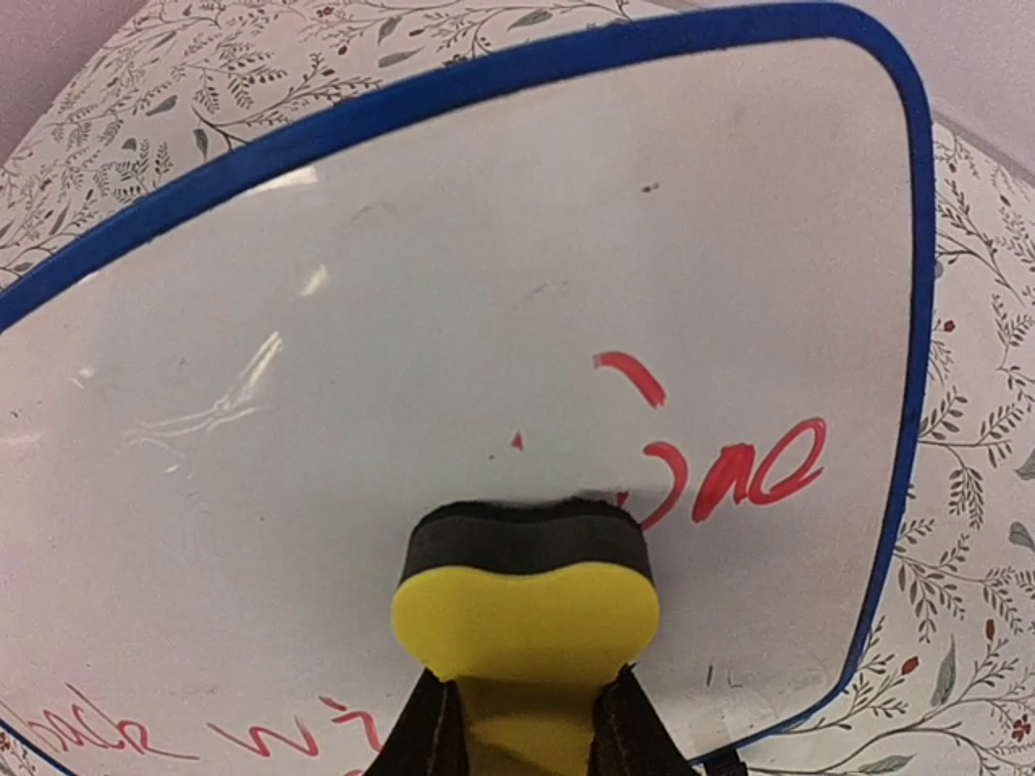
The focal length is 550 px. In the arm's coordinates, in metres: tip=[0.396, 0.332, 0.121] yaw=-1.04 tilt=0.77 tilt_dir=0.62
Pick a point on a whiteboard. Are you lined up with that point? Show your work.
Whiteboard: at (634, 286)
Going straight down, the gripper lands at: (527, 667)
Offset right in the picture ≈ 0.019 m
Offset up in the picture ≈ 0.055 m
Picture right, in the arm's axes = (cos(yaw), sin(yaw)) = (cos(-1.04), sin(-1.04)) = (0.506, -0.862)
Picture up, in the arm's axes = (-sin(yaw), cos(yaw)) = (0.862, 0.506)
Move = offset right × picture right + offset up × picture up = 0.019 × (0.506, -0.862) + 0.055 × (0.862, 0.506) = (0.057, 0.011) m
Goal = tip + move = (0.396, 0.332) + (0.057, 0.011) = (0.453, 0.343) m
Length of the move = √(0.057² + 0.011²) = 0.058 m
Lined up (within 0.02 m)? 0.058 ≥ 0.02, so no
